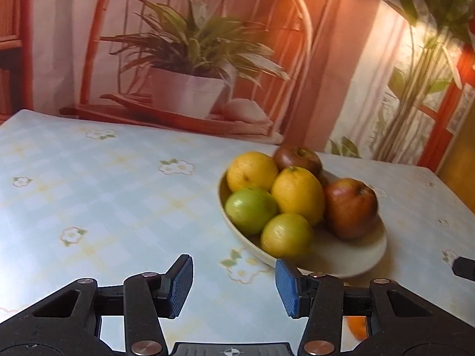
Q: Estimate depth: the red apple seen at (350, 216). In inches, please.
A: Depth: 10.5 inches.
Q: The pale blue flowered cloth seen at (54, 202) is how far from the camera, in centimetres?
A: It's 23.5 centimetres away.
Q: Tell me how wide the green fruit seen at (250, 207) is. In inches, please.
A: Around 1.6 inches across.
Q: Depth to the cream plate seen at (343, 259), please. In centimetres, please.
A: The depth is 26.1 centimetres.
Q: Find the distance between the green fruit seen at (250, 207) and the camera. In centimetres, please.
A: Roughly 24.7 centimetres.
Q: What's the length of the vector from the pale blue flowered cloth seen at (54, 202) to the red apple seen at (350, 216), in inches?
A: I'd say 11.0 inches.
